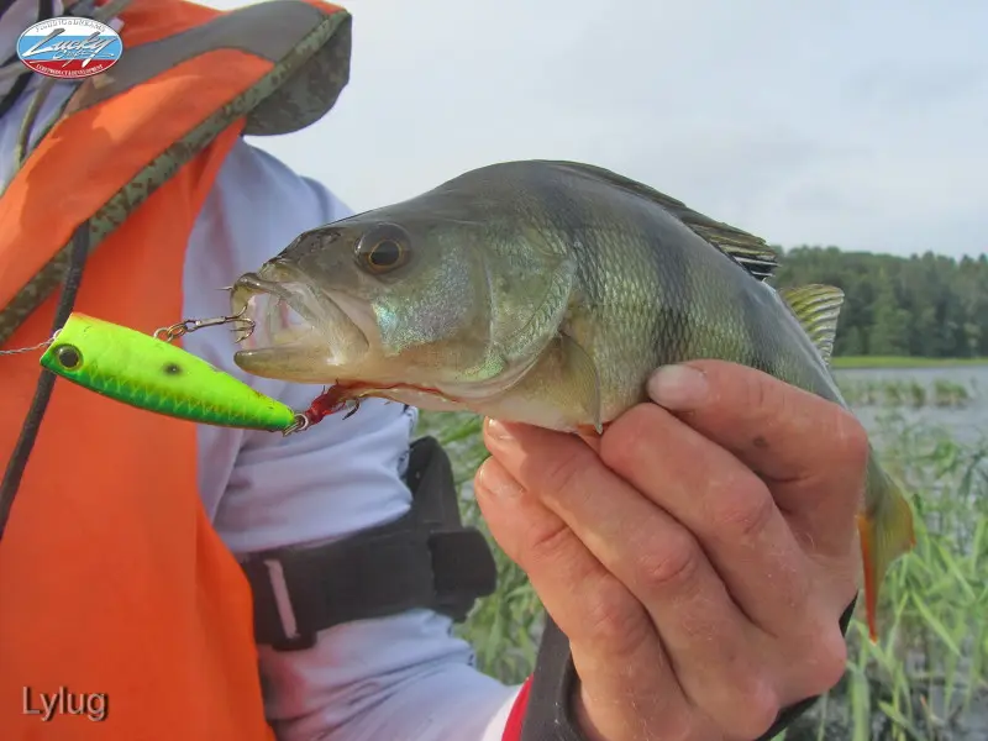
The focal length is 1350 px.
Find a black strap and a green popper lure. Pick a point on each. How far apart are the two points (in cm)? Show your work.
Black strap: at (376, 566), depth ≈ 51.4 cm
Green popper lure: at (159, 377), depth ≈ 30.2 cm
Gap across the image ≈ 7.9 cm
Depth gap = 51.4 − 30.2 = 21.2 cm
Straight-line distance = √(gap across the image² + depth gap²) = √(7.9² + 21.2²) = 22.6 cm
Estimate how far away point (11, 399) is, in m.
0.443
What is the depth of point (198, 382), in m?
0.308
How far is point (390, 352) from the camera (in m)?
0.319
